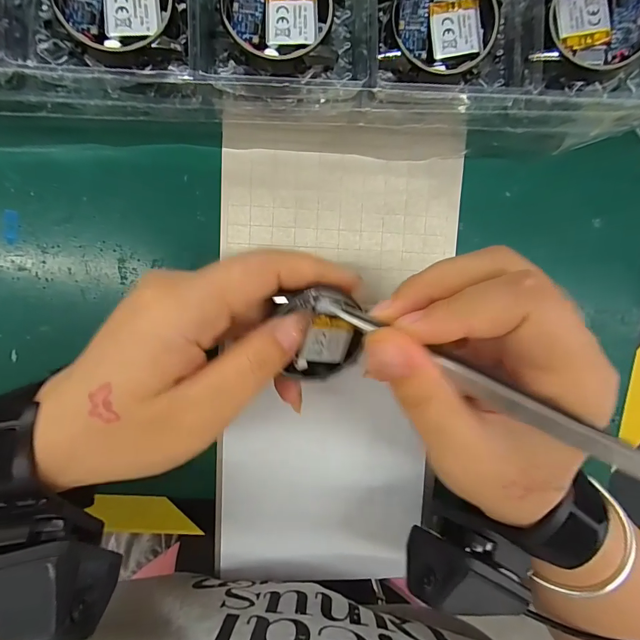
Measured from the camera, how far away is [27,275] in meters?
0.187

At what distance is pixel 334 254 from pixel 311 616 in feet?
0.595

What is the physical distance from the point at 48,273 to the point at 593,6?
281 millimetres

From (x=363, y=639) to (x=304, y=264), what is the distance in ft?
0.559

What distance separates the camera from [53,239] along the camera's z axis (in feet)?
0.610

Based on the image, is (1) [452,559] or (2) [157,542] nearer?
(1) [452,559]

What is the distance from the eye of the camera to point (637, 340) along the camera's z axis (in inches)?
9.28

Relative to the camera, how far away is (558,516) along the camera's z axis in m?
0.159

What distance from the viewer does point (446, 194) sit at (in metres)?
0.210

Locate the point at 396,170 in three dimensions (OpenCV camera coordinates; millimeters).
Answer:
(41, -81, 204)

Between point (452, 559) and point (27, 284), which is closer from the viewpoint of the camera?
point (452, 559)

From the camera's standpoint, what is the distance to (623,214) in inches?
8.73

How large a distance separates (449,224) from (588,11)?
0.100 metres

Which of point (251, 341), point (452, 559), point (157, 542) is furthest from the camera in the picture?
point (157, 542)

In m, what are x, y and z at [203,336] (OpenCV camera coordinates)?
(-0.042, 0.006, 0.130)

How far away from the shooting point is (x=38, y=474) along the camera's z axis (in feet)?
0.422

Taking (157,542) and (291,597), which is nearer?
(291,597)

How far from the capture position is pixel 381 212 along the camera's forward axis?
20.7 cm

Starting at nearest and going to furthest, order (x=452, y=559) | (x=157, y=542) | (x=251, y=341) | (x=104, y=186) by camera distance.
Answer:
1. (x=251, y=341)
2. (x=452, y=559)
3. (x=104, y=186)
4. (x=157, y=542)

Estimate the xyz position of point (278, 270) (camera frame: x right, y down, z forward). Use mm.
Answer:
(-16, -18, 138)

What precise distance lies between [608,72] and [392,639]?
27.2 centimetres

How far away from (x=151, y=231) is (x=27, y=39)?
0.279 ft

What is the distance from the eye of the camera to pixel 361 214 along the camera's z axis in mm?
206
